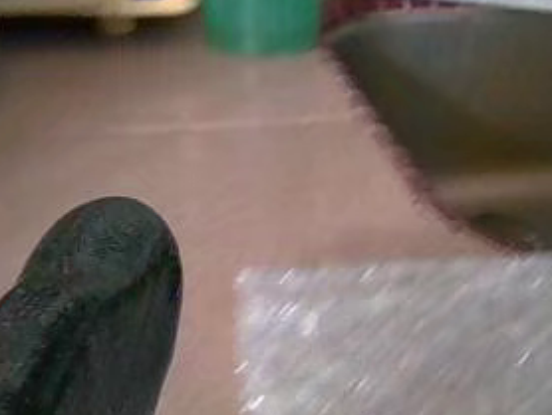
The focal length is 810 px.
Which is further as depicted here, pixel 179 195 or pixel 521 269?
pixel 179 195

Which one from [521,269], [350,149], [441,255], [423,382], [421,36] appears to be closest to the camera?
[423,382]

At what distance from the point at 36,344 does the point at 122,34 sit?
0.372 metres

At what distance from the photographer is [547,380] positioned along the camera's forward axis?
0.174 m

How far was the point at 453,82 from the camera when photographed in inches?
21.29

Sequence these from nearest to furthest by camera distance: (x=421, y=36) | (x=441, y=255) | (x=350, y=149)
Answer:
(x=441, y=255), (x=350, y=149), (x=421, y=36)

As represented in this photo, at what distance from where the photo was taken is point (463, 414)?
0.167 m

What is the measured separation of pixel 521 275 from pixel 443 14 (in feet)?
1.141

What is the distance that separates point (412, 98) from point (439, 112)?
0.025m

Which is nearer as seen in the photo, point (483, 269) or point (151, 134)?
point (483, 269)

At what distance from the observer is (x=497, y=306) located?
0.197 meters

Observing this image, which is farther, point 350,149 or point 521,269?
point 350,149

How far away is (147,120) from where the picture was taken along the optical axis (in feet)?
1.111

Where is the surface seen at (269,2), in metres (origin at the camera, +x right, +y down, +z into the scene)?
(-0.003, -0.100, 0.395)

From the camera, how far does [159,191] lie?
11.25 inches

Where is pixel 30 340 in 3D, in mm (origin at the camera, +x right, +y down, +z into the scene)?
(-21, 12, 71)

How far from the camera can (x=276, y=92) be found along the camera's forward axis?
0.369 metres

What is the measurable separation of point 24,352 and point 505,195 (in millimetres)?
529

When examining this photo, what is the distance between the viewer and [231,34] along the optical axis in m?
0.404

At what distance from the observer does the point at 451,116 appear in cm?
55.1

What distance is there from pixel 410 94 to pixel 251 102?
8.24 inches

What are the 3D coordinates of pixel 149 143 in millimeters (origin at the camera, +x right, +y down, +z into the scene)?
(-48, -24, 319)

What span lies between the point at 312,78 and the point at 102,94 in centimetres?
9.8
